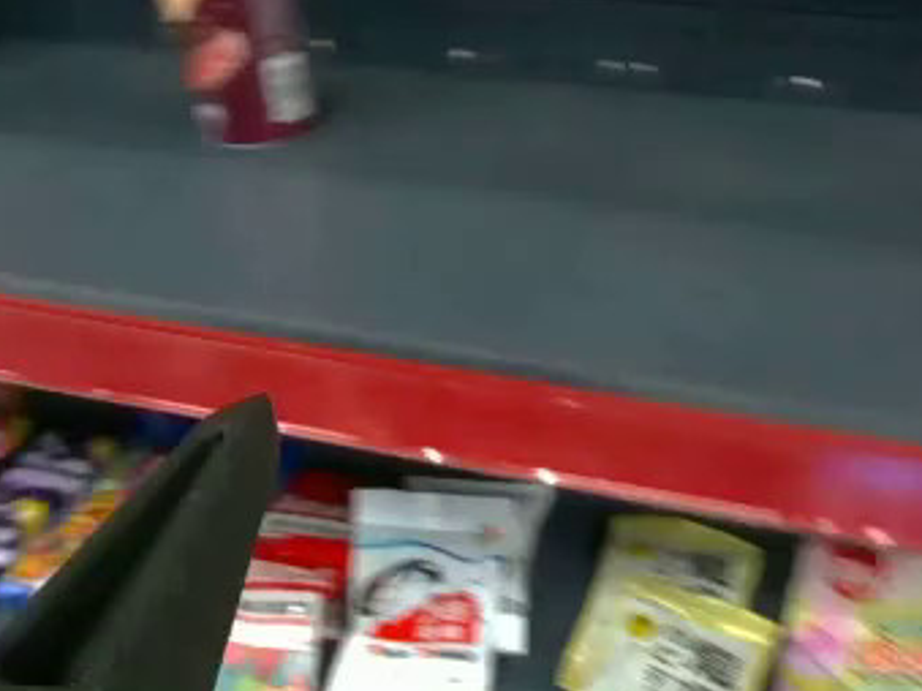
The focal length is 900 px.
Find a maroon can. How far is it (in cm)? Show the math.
Position in the image: (227, 6)
Edges: (186, 61), (300, 32)
Apparent size = √((300 − 186)² + (61 − 32)²) = 118 px
True size ≈ 6.3 cm
Distance from the camera = focal length × true size / apparent size = 900 × 6.3 / 118 = 48.1 cm
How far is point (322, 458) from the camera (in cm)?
88.9
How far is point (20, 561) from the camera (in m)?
0.81
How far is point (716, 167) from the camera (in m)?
0.49
